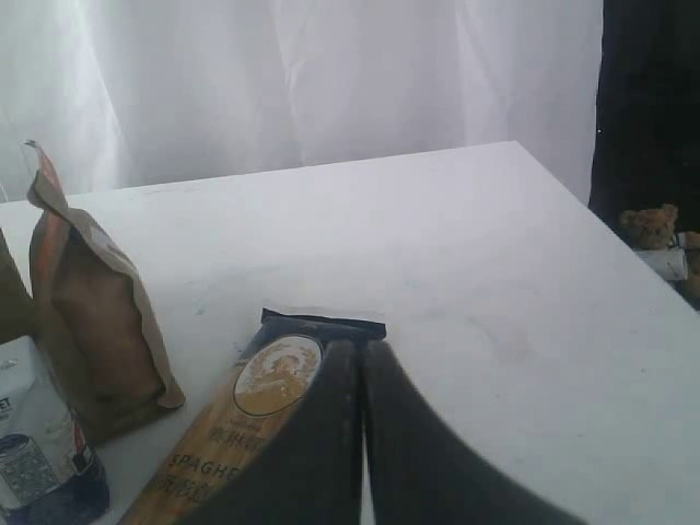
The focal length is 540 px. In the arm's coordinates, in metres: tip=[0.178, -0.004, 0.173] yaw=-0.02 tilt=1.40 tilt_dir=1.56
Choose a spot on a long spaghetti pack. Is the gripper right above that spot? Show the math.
Long spaghetti pack: at (275, 377)
Going straight down, the gripper lands: below the picture
Error right in the picture: about -0.058 m
Error up in the picture: about 0.168 m
Picture right, in the arm's axes = (cos(yaw), sin(yaw)) = (cos(-0.02), sin(-0.02)) = (1.000, -0.020)
Picture up, in the arm's axes = (-sin(yaw), cos(yaw)) = (0.020, 1.000)
Move = error right * picture right + error up * picture up = -0.058 * (1.000, -0.020) + 0.168 * (0.020, 1.000) = (-0.055, 0.169) m
Target = tip + move = (0.178, -0.004) + (-0.055, 0.169) = (0.123, 0.165) m
Length of the move = sqrt((-0.055)^2 + 0.169^2) = 0.178 m
Lined up (within 0.02 m)? 0.178 >= 0.02, so no
